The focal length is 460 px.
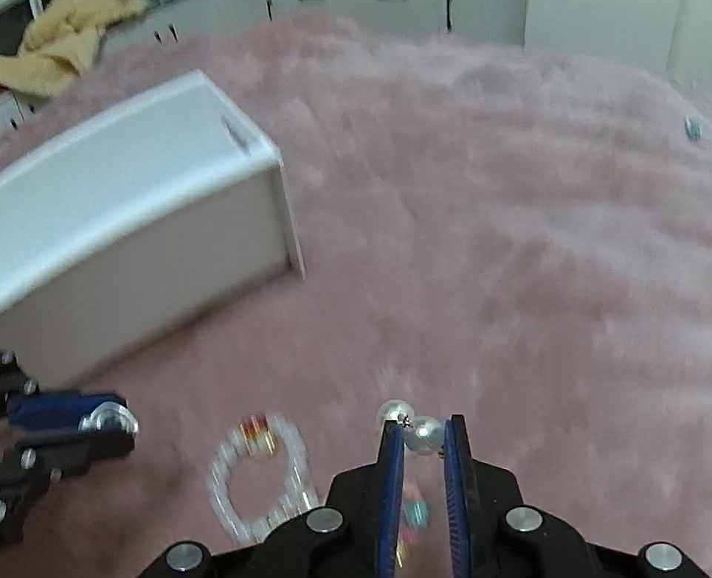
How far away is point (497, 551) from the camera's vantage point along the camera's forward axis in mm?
69

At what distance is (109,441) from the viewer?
16.4 cm

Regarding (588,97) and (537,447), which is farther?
(588,97)

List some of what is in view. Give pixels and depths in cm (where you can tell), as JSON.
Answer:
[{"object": "pearl earring", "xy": [426, 433], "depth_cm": 12.8}, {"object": "clear bead bracelet", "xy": [260, 478]}, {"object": "white open box", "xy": [94, 224]}, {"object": "fluffy pink blanket", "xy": [647, 306], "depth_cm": 25.3}]

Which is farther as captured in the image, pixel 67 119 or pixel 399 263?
pixel 67 119

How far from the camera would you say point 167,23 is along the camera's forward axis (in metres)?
1.574

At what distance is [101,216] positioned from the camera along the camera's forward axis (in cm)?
36.7

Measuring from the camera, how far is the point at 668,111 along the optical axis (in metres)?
0.412

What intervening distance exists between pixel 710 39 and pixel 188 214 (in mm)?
1217

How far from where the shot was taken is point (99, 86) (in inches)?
31.23

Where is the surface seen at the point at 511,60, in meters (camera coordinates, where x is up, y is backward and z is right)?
(0.333, -0.565, 0.210)

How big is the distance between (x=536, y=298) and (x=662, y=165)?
220 millimetres

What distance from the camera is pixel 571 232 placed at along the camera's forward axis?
31.1cm

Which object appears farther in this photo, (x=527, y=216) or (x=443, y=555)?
(x=527, y=216)

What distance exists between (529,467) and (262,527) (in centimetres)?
14.0

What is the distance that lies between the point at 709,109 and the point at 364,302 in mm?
529

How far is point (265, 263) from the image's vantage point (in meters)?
0.313

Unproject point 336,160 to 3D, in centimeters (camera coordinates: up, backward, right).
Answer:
(12.1, -41.5, -2.1)
